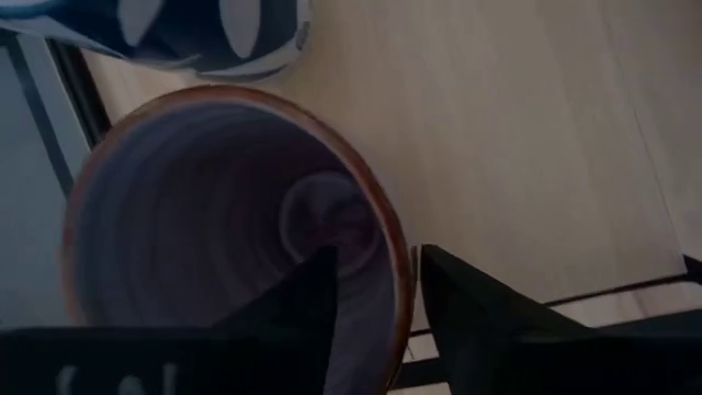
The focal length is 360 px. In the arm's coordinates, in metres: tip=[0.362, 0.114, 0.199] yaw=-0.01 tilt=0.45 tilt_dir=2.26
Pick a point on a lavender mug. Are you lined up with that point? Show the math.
Lavender mug: pixel (221, 221)
Going straight down, the gripper lands at: (414, 239)
Error right in the image: about -0.060 m
Error up in the image: about 0.011 m
Image right, in the arm's axes = (cos(yaw), sin(yaw)) = (cos(-0.01), sin(-0.01)) = (1.000, -0.010)
Image up, in the arm's axes = (-sin(yaw), cos(yaw)) = (0.010, 1.000)
Move = error right * image right + error up * image up = -0.060 * (1.000, -0.010) + 0.011 * (0.010, 1.000) = (-0.060, 0.012) m
Target = tip + move = (0.362, 0.114) + (-0.060, 0.012) = (0.302, 0.126) m
Distance to move = sqrt((-0.060)^2 + 0.012^2) = 0.061 m
Lined up (within 0.02 m)? 0.061 >= 0.02, so no
